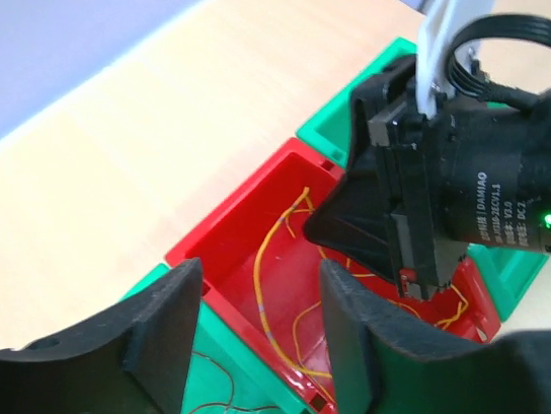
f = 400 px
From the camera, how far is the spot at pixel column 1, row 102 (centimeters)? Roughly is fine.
Estimated at 39 cm.
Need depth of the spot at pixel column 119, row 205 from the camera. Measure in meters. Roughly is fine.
Approximately 0.36 m.
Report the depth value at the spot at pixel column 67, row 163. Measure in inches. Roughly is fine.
Somewhere near 15 in.
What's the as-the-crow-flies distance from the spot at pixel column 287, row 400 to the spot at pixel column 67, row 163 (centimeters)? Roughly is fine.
Roughly 31 cm.
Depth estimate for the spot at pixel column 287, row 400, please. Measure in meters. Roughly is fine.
The depth is 0.20 m.
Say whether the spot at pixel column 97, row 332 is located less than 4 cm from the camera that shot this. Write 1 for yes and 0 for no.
0
